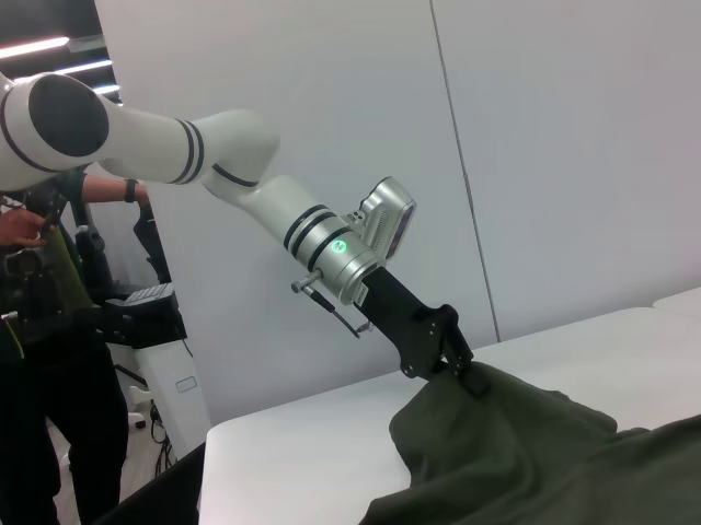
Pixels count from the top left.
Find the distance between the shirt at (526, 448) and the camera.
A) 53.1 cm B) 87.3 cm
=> A
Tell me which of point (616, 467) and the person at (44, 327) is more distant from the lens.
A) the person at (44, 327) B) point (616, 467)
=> A
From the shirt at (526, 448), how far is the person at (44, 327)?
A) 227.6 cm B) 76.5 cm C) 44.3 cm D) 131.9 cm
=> D
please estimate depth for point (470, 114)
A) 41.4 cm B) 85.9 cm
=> B
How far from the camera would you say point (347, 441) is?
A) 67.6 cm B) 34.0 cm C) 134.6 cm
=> A
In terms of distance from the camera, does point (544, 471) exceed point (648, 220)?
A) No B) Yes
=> A
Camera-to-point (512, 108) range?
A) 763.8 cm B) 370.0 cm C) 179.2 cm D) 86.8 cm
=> D
